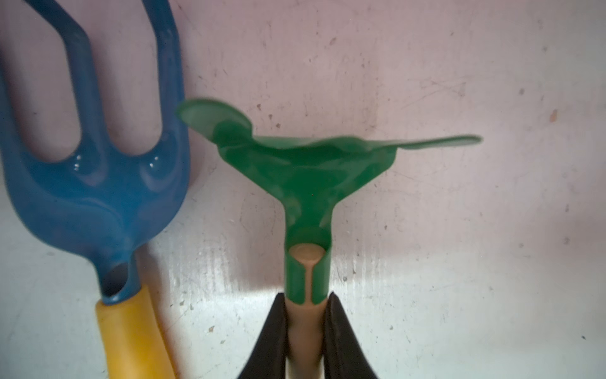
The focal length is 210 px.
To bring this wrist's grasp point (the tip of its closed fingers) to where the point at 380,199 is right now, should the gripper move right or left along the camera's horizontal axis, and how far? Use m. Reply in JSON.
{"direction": "right", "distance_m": 0.041}

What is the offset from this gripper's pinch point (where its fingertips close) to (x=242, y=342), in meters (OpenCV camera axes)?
(-0.034, 0.030, 0.021)

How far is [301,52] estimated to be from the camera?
0.094 metres

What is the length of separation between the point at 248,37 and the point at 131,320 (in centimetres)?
12.1

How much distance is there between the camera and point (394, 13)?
97 mm

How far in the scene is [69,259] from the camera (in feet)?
0.311

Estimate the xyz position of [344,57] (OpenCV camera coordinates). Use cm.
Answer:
(1.9, -5.5, 9.7)

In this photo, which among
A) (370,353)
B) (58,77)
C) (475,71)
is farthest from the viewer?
(370,353)

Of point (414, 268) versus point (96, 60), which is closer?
point (96, 60)

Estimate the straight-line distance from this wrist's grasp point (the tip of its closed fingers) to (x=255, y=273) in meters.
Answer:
0.030

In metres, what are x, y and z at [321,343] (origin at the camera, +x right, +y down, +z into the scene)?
(0.007, 0.055, 0.079)

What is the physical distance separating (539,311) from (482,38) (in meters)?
0.167

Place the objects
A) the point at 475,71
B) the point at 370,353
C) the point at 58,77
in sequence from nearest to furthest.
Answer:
the point at 58,77 < the point at 475,71 < the point at 370,353

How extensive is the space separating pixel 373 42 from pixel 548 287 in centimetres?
18.4

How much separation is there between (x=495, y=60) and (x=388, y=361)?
0.170m

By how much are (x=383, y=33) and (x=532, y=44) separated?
8.2cm

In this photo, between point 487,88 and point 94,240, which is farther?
point 487,88

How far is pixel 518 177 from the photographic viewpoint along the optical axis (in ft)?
0.396

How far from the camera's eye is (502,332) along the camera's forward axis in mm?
140

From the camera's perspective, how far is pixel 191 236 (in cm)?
10.0

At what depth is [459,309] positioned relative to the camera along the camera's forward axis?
5.19 inches

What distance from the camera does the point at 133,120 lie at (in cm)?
8.8

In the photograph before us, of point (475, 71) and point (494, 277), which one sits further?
point (494, 277)

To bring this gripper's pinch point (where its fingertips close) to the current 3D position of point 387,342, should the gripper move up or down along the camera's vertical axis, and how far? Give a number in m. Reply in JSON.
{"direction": "down", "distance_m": 0.039}

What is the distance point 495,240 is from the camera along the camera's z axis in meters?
0.126

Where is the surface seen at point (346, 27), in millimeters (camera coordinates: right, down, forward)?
(19, -67, 95)

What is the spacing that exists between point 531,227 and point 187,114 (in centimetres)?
19.7
